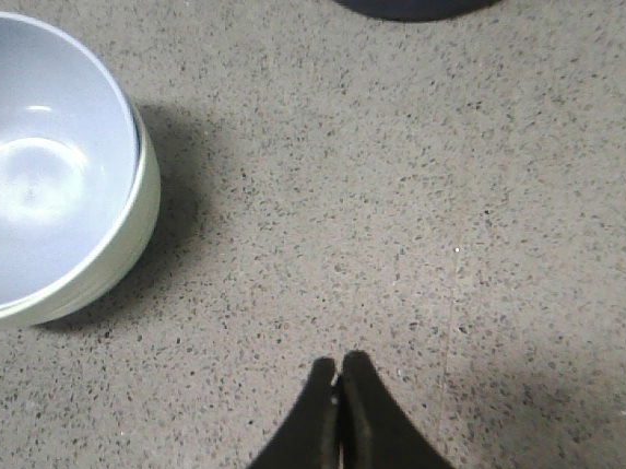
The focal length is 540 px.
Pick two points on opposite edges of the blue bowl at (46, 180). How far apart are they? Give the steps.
Real span ≈ 12.0 cm
Edges: (75, 39), (75, 311)
Apparent span = 311 - 39 = 272 px
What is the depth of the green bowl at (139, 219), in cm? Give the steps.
Real span ≈ 11.9 cm
Edges: (76, 40), (76, 311)
Apparent span = 311 - 40 = 271 px
Distance from the camera = focal length * real span / apparent span = 540 * 11.9 / 271 = 23.7 cm
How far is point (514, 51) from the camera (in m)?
0.301
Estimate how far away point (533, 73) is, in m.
0.293
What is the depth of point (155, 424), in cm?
24.6
